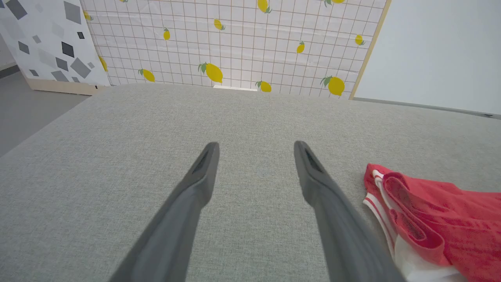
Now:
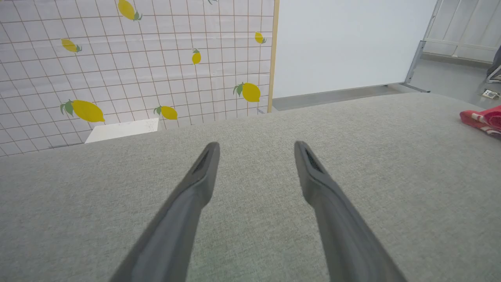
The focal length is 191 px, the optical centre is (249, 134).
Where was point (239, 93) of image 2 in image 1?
[325, 84]
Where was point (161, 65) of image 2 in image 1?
[273, 49]
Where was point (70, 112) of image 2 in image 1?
[203, 71]
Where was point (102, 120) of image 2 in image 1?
[221, 81]
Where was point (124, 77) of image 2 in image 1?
[245, 54]
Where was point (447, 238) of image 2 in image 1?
[441, 174]
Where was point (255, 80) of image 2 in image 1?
[343, 76]
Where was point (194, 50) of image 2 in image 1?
[300, 42]
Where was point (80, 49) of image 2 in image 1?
[223, 28]
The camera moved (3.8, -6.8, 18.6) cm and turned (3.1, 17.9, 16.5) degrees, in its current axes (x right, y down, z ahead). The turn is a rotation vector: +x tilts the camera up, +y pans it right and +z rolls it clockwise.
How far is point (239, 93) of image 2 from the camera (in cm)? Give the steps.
Match in image 1: (325, 84)
Lens distortion: small
Corrected for the turn = (325, 84) rotated by (-3.1, -17.9, -16.5) degrees = (248, 88)
Shift in x = 248 - 239 = 9 px, too small to triangulate
Depth ≈ 77.3 cm
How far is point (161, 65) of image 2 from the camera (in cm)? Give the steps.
Match in image 1: (273, 49)
Lens distortion: small
Corrected for the turn = (273, 49) rotated by (-3.1, -17.9, -16.5) degrees = (190, 64)
Shift in x = 190 - 161 = 29 px
Pixels from centre = 190 - 249 = -59 px
Depth = (focal length × move right - pixels from centre × move ahead) / shift = (191 × 3.8 - (-59) × 18.6) / 29 = (725.8 - (-1097.4)) / 29 = 1823.2 / 29 = 62.9 cm
